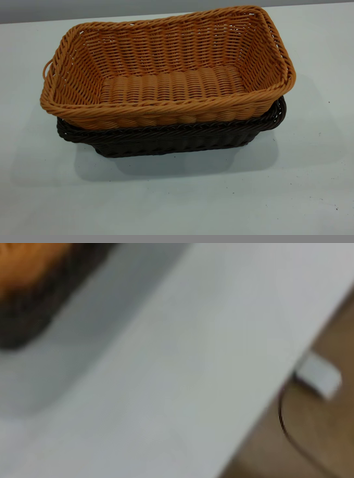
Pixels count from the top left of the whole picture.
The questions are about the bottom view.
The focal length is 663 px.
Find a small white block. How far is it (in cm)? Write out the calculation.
Location: (319, 376)
Endpoints: (310, 388), (328, 361)
Size in pixels = sqrt((328 - 310)^2 + (388 - 361)^2) = 32 px
Physical size: about 7.1 cm
Distance = focal length * physical size / size in pixels = 663 * 7.1 / 32 = 147.1 cm
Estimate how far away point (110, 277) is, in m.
0.433
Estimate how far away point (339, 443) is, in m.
1.427
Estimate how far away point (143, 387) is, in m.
0.410
